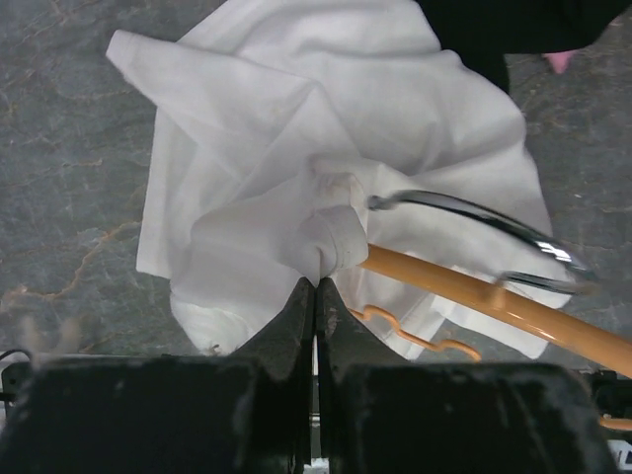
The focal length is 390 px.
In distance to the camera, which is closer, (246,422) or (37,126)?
(246,422)

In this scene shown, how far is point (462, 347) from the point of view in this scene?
0.395m

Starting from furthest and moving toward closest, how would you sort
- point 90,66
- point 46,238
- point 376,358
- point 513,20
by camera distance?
point 46,238 → point 90,66 → point 513,20 → point 376,358

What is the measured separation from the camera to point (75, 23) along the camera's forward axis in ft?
1.026

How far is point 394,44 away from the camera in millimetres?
320

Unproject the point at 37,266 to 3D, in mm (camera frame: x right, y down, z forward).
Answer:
(-265, 28, 353)

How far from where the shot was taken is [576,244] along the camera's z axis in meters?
0.386

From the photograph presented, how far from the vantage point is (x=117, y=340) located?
1.228 feet

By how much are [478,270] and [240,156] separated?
240mm

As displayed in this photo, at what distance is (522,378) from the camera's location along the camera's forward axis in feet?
0.107

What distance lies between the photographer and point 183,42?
320 mm

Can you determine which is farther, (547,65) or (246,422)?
(547,65)

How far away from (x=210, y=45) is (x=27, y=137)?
0.178 metres

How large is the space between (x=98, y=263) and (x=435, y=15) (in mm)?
363

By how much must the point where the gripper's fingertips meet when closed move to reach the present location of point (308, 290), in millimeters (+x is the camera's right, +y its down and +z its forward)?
(-2, -1, -22)

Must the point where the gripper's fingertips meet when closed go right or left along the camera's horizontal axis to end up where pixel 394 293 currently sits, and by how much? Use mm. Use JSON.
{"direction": "right", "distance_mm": 69}

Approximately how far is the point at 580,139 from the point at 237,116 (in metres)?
0.320

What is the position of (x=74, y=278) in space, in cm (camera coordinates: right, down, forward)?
(-23.3, 4.0, 35.8)

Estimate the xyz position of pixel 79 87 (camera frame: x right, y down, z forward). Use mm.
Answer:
(-206, -126, 323)

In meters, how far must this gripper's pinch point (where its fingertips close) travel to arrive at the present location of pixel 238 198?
0.205

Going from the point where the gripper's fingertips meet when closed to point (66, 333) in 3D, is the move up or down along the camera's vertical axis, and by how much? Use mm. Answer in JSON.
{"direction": "down", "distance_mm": 75}

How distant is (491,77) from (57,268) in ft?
1.401

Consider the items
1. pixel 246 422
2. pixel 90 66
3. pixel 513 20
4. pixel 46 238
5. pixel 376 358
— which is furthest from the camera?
pixel 46 238

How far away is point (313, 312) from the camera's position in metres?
0.108

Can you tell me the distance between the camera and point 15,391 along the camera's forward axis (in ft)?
1.224

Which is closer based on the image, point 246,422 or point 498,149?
point 246,422

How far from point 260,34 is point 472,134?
7.98 inches
